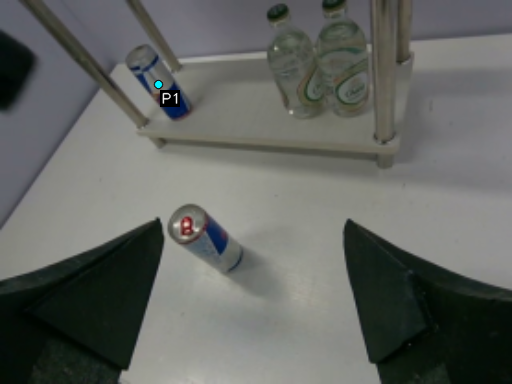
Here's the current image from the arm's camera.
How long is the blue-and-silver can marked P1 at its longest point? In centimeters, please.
13.6 cm
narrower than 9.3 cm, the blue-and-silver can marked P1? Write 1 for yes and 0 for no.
1
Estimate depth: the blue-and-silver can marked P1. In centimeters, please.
53.0 cm
